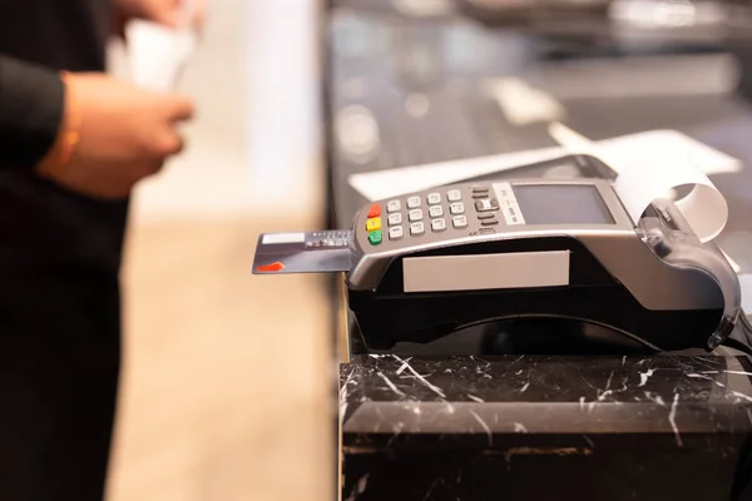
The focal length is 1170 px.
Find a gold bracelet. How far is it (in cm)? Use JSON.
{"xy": [64, 133], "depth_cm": 81.6}
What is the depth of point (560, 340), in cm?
59.6
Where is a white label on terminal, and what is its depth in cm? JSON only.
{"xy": [486, 271], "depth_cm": 56.4}
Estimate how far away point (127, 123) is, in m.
0.846
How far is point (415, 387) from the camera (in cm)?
55.5
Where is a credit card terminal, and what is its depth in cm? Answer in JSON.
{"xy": [534, 266], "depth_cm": 56.3}
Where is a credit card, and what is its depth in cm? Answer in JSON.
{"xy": [303, 252], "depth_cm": 61.8}
